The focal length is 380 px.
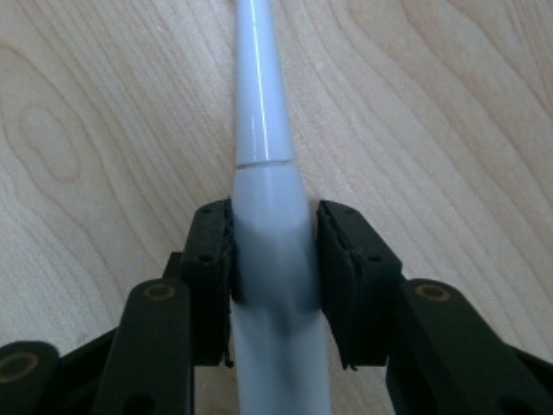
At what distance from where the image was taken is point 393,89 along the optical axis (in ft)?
0.369

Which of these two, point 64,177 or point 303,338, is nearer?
point 303,338

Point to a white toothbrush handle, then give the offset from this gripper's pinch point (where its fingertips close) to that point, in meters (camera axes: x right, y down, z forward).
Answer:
[266, 173], offset (-0.001, -0.014, -0.030)

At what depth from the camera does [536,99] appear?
4.58 inches

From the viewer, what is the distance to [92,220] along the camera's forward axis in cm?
10.7

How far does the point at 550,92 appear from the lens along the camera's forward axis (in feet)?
0.382

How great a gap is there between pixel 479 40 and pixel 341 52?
4.0 centimetres

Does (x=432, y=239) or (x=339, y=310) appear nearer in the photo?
(x=339, y=310)

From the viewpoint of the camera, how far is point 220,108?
10.8cm

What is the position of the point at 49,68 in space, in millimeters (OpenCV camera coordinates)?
(-66, -41, 103)

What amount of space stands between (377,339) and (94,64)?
0.338 ft

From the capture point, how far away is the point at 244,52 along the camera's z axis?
0.101 m

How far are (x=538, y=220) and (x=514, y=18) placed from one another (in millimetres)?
60

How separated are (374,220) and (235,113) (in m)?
0.052

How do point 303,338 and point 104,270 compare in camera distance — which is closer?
point 303,338

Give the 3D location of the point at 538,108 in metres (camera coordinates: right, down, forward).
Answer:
(0.076, -0.029, 0.116)

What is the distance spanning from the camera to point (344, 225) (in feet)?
0.273

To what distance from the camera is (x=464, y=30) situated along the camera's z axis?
0.370 ft
